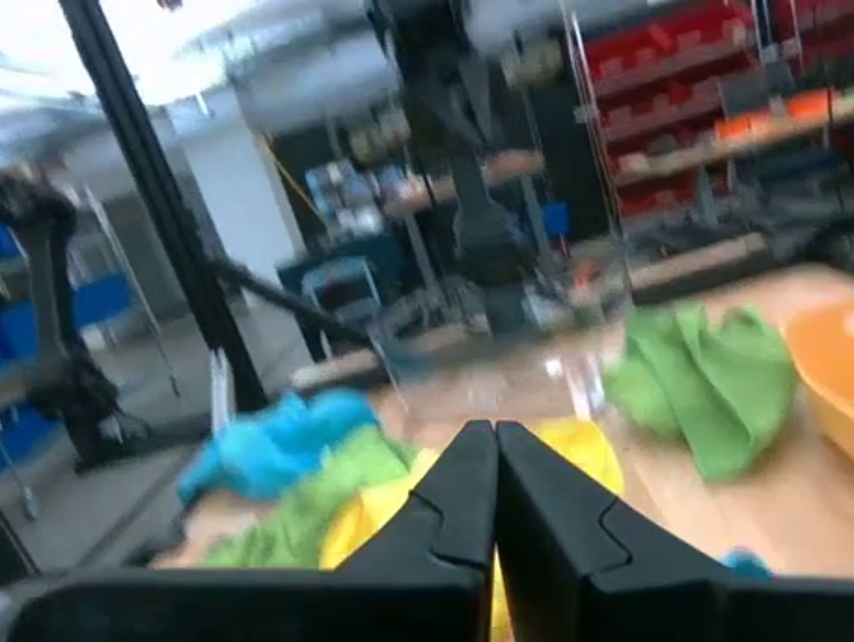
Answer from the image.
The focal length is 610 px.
To center on the cloth at (702, 379), the arm must translate right.
The range from the camera to the cloth at (702, 379) is 43.4 cm.
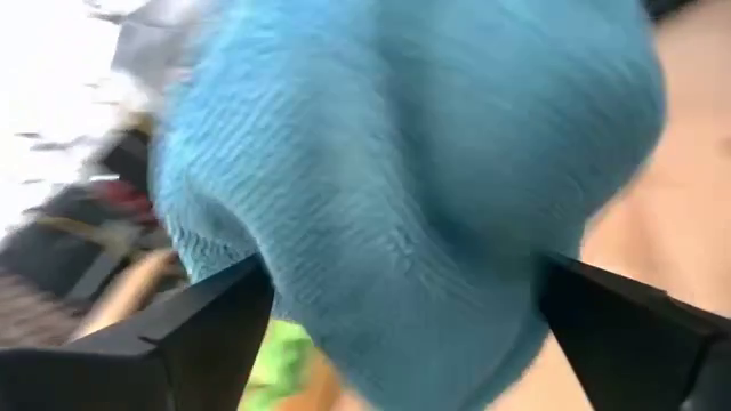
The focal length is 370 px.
The range from the camera to the blue towel at (407, 136) is 8.3 cm.
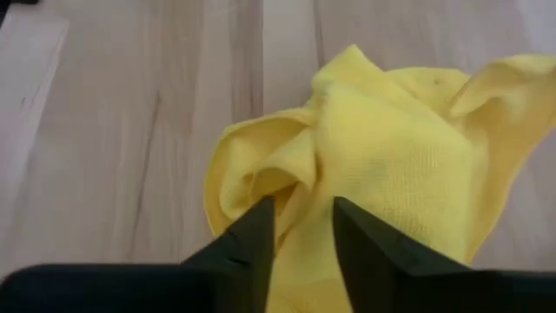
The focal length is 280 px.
The range from the camera to the yellow towel at (410, 140) is 11.6 cm.
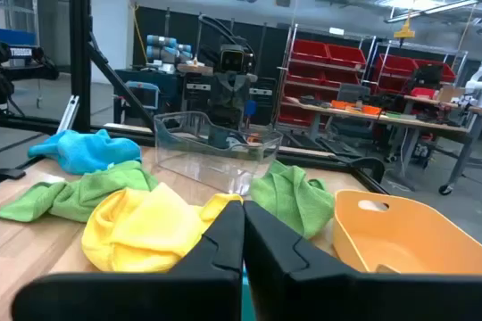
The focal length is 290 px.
The range from the camera to the yellow towel at (145, 230) is 34.3 cm.
